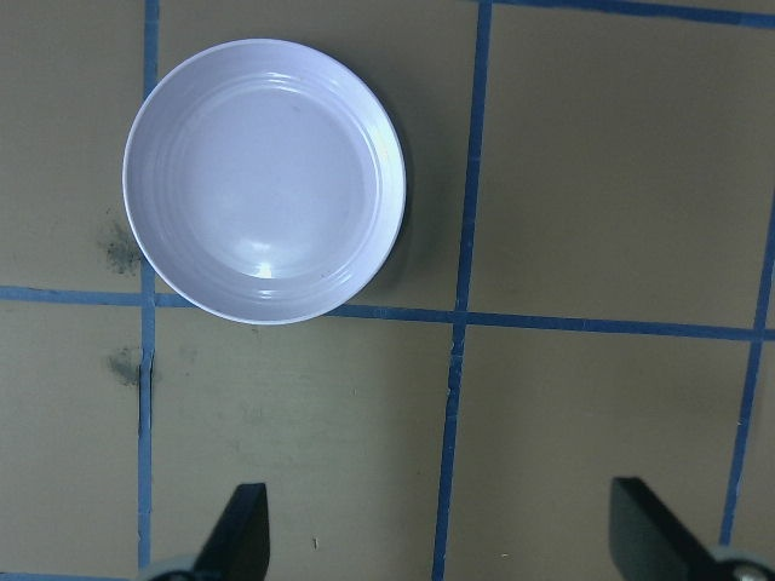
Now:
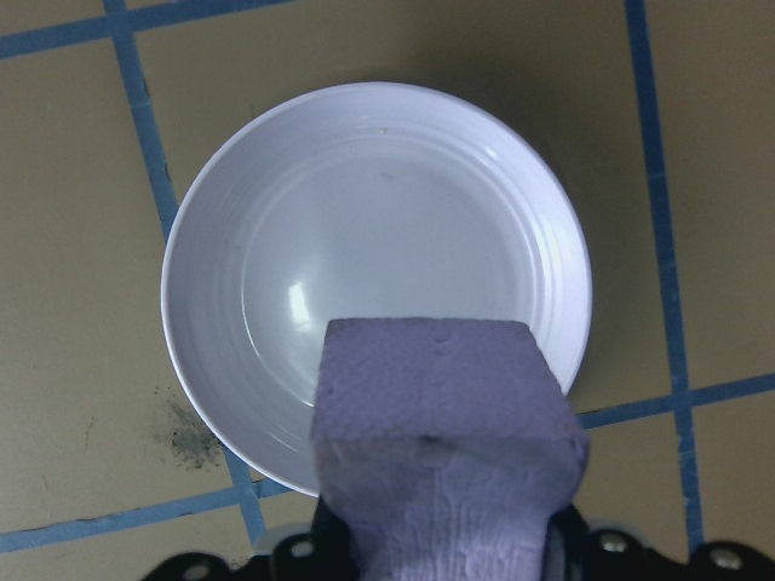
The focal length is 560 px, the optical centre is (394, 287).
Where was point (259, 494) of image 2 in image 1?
[157, 303]
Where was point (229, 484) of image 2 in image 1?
[138, 290]
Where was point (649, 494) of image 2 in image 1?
[425, 379]
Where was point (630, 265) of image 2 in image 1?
[443, 214]
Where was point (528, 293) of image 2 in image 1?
[370, 212]
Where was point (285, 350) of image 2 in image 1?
[200, 206]
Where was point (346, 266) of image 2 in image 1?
[256, 162]
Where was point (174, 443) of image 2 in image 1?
[109, 251]
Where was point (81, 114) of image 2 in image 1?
[112, 17]
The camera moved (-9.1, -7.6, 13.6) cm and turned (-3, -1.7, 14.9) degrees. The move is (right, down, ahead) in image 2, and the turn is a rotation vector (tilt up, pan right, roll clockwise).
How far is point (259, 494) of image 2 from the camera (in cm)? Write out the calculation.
In image 1: (157, 303)
Lens distortion: small
With the camera's turn undone = (157, 303) rotated by (3, 1.7, -14.9) degrees = (185, 331)
Shift in y = 331 - 494 = -163 px
Pixels from centre = 331 - 287 = 44 px
Depth = (focal length * move down - pixels from centre * move ahead) / shift = (560 * (-7.6) - 44 * 13.6) / (-163) = (-4256 - 598.4) / (-163) = -4854.4 / (-163) = 29.8 cm
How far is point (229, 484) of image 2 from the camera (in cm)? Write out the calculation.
In image 1: (138, 290)
Lens distortion: small
With the camera's turn undone = (138, 290) rotated by (3, 1.7, -14.9) degrees = (164, 324)
Shift in y = 324 - 484 = -160 px
Pixels from centre = 324 - 287 = 37 px
Depth = (focal length * move down - pixels from centre * move ahead) / shift = (560 * (-7.6) - 37 * 13.6) / (-160) = (-4256 - 503.2) / (-160) = -4759.2 / (-160) = 29.7 cm
